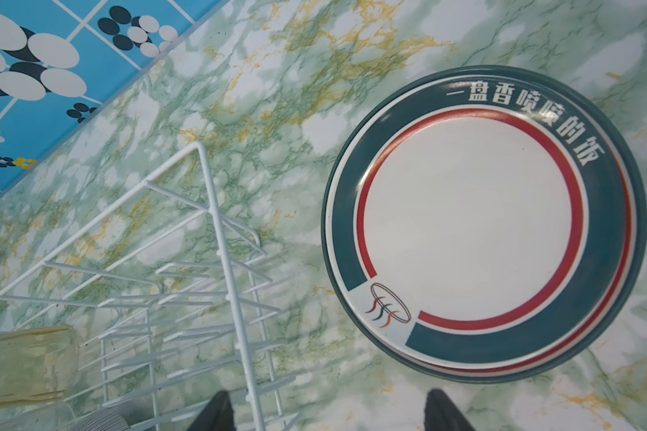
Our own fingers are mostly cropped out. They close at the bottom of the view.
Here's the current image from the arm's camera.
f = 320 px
Q1. How far forward, along the gripper's axis, is the plate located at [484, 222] from the tips of the jaws, in cm? Number only.
A1. 13.7

Q2. My fingers vs the plate: how far apart, left to right, in cm?
A2. 11.0 to the right

